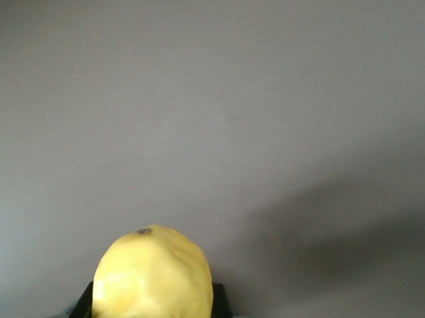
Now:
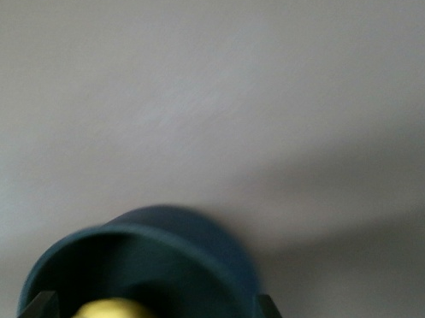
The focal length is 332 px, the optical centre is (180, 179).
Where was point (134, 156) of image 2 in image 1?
[136, 223]
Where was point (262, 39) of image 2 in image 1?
[231, 134]
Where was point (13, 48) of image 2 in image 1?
[40, 139]
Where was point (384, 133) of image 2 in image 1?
[331, 206]
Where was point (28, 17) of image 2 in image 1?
[51, 116]
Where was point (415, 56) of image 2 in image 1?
[349, 146]
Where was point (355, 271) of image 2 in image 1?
[317, 316]
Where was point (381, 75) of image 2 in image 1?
[325, 161]
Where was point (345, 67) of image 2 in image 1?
[297, 154]
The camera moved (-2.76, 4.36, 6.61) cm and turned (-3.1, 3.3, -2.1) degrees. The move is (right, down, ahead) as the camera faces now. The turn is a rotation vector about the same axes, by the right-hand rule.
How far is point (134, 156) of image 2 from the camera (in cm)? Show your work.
Match in image 1: (136, 223)
Lens distortion: small
Corrected for the turn = (136, 223) rotated by (3.1, -3.3, 2.1) degrees = (115, 203)
Shift in y = 203 - 156 = 47 px
Pixels from centre = 203 - 179 = 24 px
Depth = (focal length * move down - pixels from centre * move ahead) / shift = (332 * 4.36 - 24 * 6.61) / 47 = (1447.52 - 158.64) / 47 = 1288.88 / 47 = 27.4 cm
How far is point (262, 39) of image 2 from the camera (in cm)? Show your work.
Match in image 1: (231, 134)
Lens distortion: small
Corrected for the turn = (231, 134) rotated by (3.1, -3.3, 2.1) degrees = (214, 118)
Shift in y = 118 - 39 = 79 px
Pixels from centre = 118 - 179 = -61 px
Depth = (focal length * move down - pixels from centre * move ahead) / shift = (332 * 4.36 - (-61) * 6.61) / 79 = (1447.52 - (-403.21)) / 79 = 1850.73 / 79 = 23.4 cm
